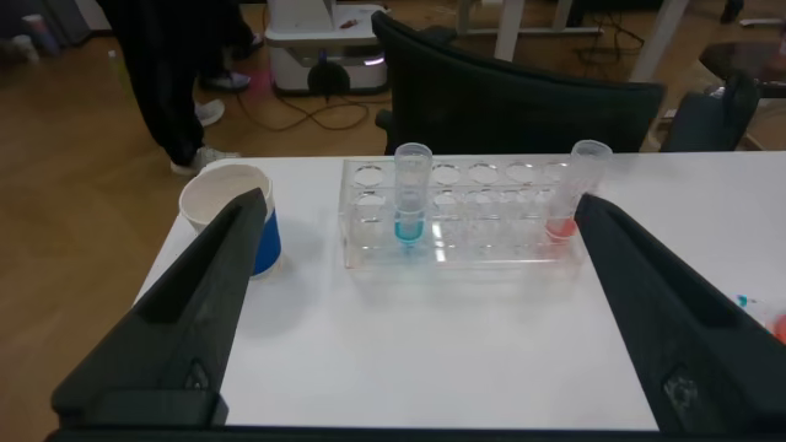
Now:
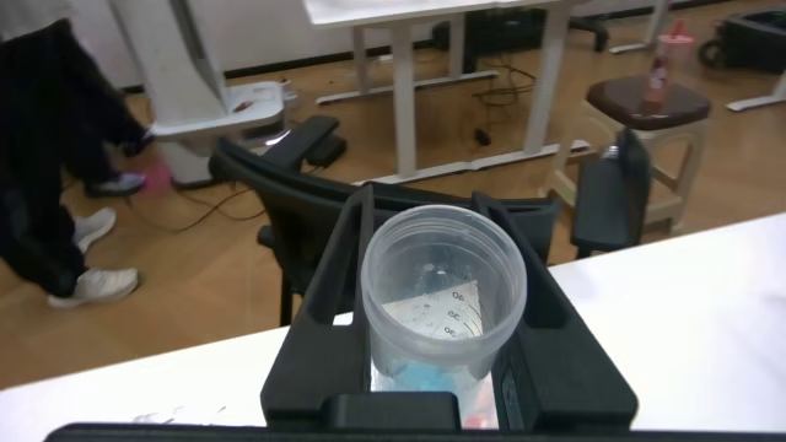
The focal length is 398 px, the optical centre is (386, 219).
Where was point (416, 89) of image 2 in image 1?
[518, 34]
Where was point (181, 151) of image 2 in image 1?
[287, 58]
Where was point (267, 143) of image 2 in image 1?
[365, 62]
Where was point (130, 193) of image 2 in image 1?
[239, 91]
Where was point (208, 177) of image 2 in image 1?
[306, 87]
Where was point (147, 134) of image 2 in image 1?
[257, 40]
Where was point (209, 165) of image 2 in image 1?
[309, 76]
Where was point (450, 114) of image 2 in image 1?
[544, 66]
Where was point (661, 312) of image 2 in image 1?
[733, 195]
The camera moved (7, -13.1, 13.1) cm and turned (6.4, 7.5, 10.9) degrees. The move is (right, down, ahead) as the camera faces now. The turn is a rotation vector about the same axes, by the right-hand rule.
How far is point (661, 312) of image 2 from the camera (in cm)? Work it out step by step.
Same point in image 1: (733, 195)
Lens distortion: small
Without the rotation = (733, 195) rotated by (-6.4, -7.5, -10.9) degrees = (643, 186)
Disparity in y = 186 − 312 = -126 px
Pixels from centre = 186 − 219 = -33 px
Depth = (focal length × move down − pixels from centre × move ahead) / disparity = (398 × (-13.1) − (-33) × 13.1) / (-126) = (-5213.8 − (-432.3)) / (-126) = -4781.5 / (-126) = 37.9 cm
